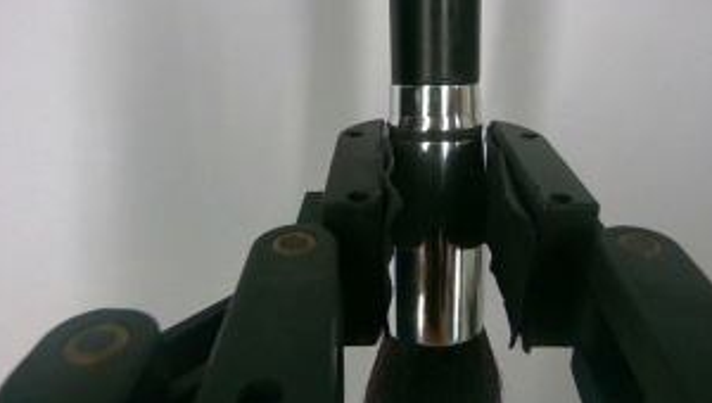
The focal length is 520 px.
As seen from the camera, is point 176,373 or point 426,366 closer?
point 176,373

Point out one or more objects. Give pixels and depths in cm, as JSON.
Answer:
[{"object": "brush", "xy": [435, 17], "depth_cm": 8.0}]

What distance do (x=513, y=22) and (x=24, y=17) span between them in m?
0.16

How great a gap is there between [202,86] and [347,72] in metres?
0.05

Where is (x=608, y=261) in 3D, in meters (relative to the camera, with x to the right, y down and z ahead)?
(0.033, 0.008, 0.066)

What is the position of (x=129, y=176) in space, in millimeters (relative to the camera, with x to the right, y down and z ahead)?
(-77, -9, 183)

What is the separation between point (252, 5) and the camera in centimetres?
16.4

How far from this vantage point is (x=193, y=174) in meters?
0.18

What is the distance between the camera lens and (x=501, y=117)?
0.17 m

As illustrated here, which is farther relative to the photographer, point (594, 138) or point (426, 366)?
point (594, 138)

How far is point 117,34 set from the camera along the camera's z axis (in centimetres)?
17.0

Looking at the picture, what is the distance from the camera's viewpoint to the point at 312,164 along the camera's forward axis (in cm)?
17.7

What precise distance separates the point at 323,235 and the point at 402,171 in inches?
0.82

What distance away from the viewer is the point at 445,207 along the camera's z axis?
8.7 cm

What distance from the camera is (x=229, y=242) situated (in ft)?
0.61

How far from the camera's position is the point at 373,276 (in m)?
0.08
